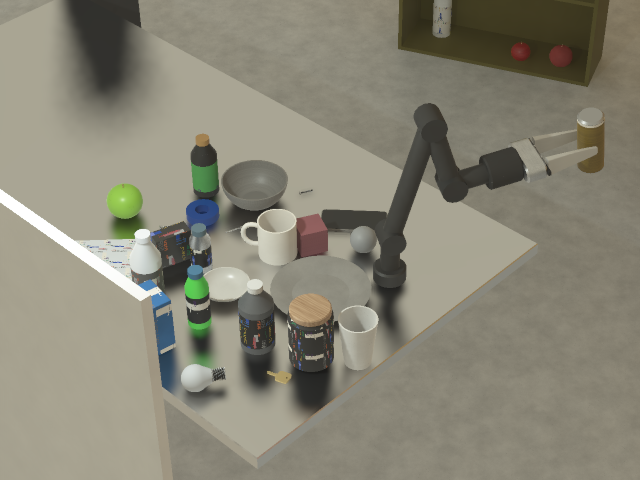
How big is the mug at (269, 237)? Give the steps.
Real span: about 11.1 cm
Opposite edges: (269, 210), (269, 263)
Span in pixels = 263 - 210 = 53 px
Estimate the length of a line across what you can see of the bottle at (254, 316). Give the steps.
Real span: about 6.5 cm
Opposite edges: (239, 318), (273, 315)
Span in pixels = sqrt((273 - 239)^2 + (318 - 315)^2) = 34 px
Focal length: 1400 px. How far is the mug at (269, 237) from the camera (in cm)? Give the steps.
Depth = focal length * real span / span in pixels = 1400 * 11.1 / 53 = 293.2 cm
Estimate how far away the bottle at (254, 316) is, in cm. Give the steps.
Depth = focal length * real span / span in pixels = 1400 * 6.5 / 34 = 267.6 cm
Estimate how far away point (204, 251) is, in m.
2.869
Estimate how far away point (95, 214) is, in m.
3.061
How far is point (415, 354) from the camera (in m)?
3.650
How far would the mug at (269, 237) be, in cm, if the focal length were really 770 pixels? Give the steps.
Depth = focal length * real span / span in pixels = 770 * 11.1 / 53 = 161.3 cm
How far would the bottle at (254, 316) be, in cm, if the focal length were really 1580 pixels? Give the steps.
Depth = focal length * real span / span in pixels = 1580 * 6.5 / 34 = 302.1 cm
